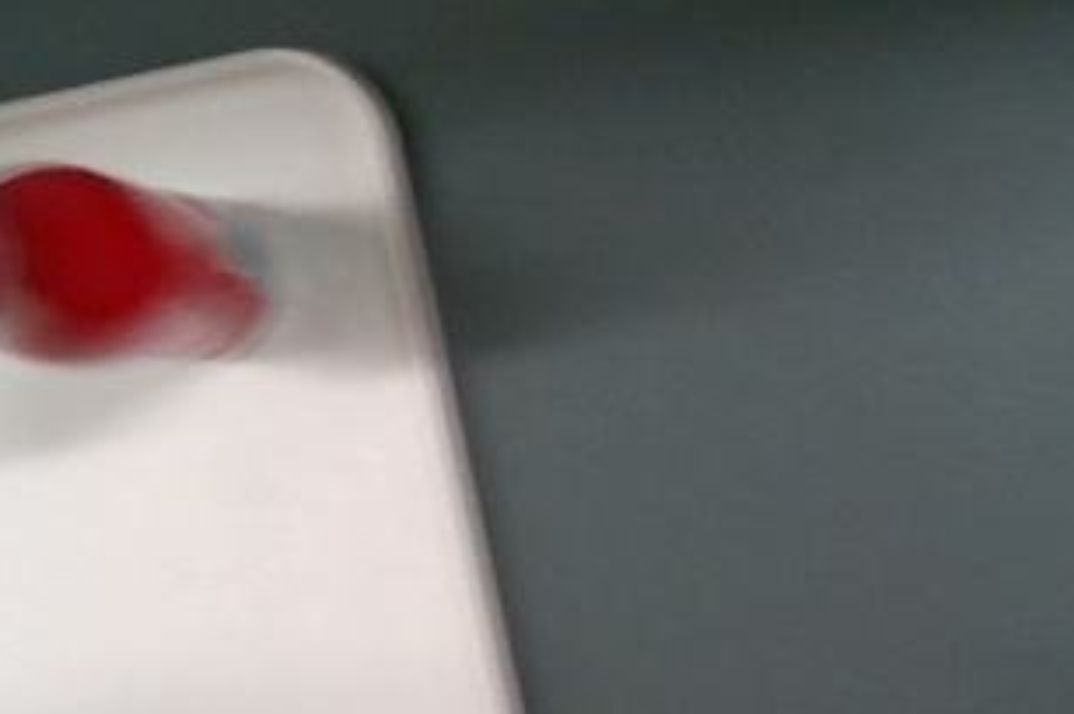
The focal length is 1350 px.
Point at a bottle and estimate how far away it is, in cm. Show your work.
Position in the image: (75, 264)
Endpoints: (41, 166), (41, 358)
Apparent size = 358 - 166 = 192 px
Real size ~ 4.3 cm
Distance = focal length * real size / apparent size = 1350 * 4.3 / 192 = 30.2 cm
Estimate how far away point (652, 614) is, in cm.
43.0
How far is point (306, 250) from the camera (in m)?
0.418
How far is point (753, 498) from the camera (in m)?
0.426
